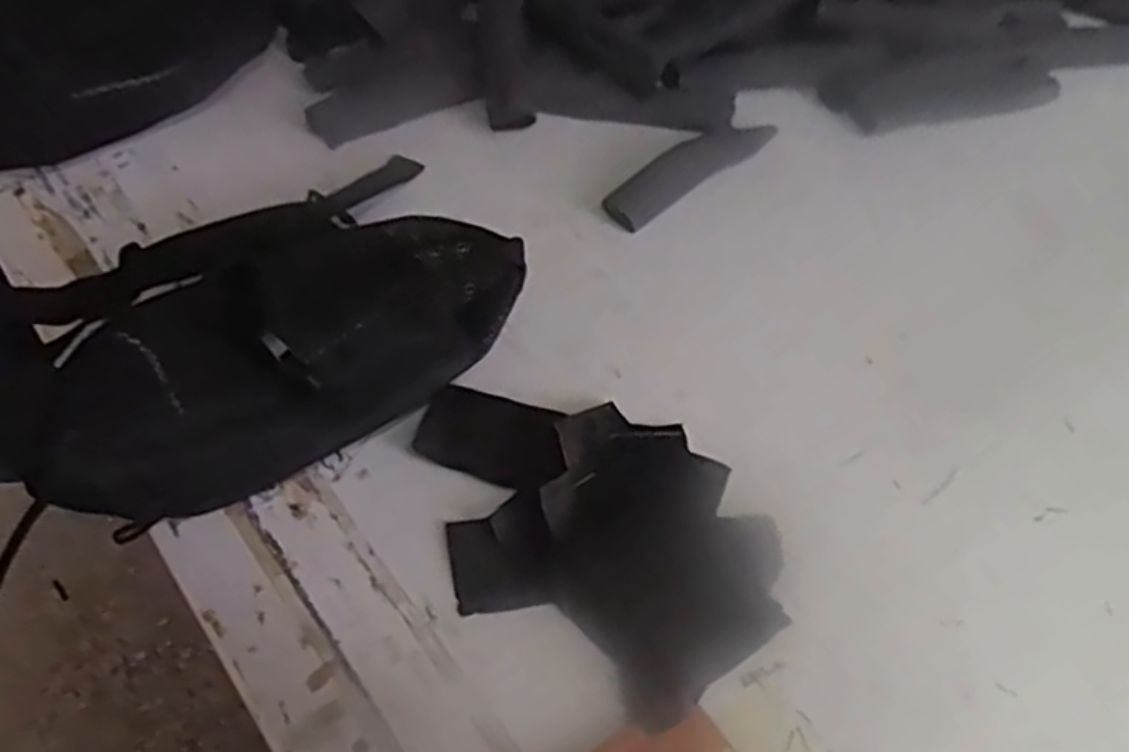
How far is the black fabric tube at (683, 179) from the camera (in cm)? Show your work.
Edge pixels: (617, 224), (771, 125)
Real size: about 12.8 cm
Size in pixels = sqrt((771 - 617)^2 + (224 - 125)^2) = 183 px
Focal length: about 900 px
Depth = focal length * real size / size in pixels = 900 * 12.8 / 183 = 63.0 cm
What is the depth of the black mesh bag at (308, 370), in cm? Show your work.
Edge pixels: (29, 487), (520, 240)
Real size: about 30.3 cm
Size in pixels = sqrt((520 - 29)^2 + (487 - 240)^2) = 550 px
Depth = focal length * real size / size in pixels = 900 * 30.3 / 550 = 49.6 cm
